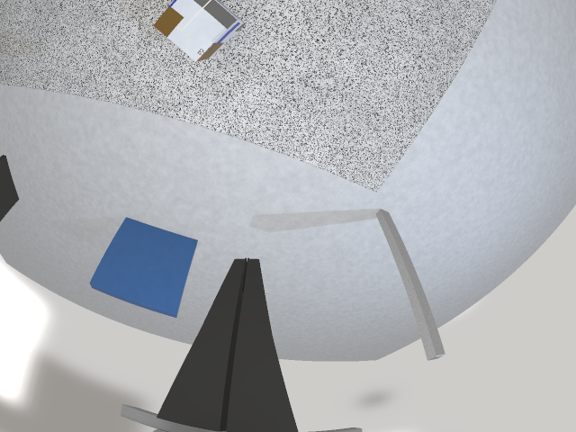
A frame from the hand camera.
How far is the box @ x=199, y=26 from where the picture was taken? The depth is 18.1 centimetres.
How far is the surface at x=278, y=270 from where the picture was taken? The depth is 202.7 centimetres.
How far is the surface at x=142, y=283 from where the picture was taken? The depth is 129.8 centimetres.
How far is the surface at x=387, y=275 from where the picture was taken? The depth is 216.8 centimetres.
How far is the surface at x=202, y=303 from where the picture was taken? The depth is 246.8 centimetres.
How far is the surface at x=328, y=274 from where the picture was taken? The depth is 209.7 centimetres.
